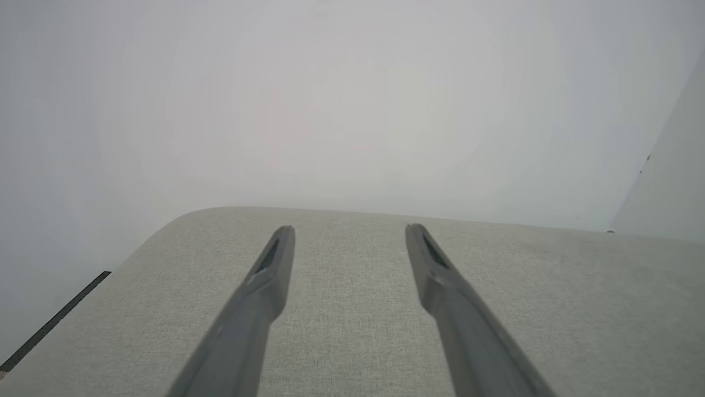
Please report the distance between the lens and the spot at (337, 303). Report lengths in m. 0.295
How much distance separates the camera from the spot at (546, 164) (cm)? 64.5
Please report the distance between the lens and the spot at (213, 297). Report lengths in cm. 29.7
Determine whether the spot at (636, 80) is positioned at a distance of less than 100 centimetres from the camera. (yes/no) Yes.
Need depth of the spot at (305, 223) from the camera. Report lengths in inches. 17.6
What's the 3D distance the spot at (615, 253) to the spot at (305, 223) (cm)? 48.4
